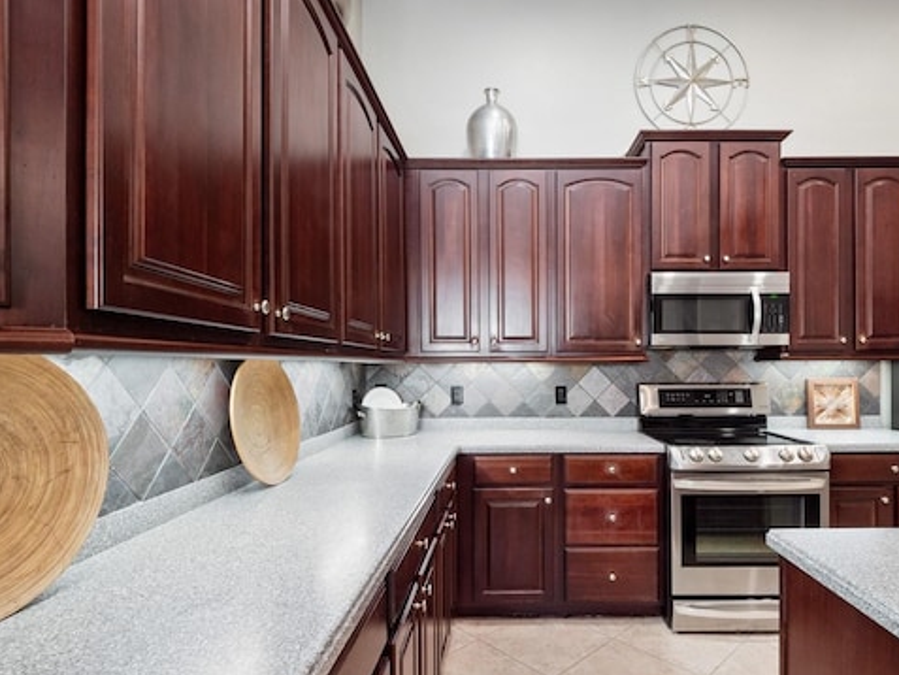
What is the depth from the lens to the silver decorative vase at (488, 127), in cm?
300.6
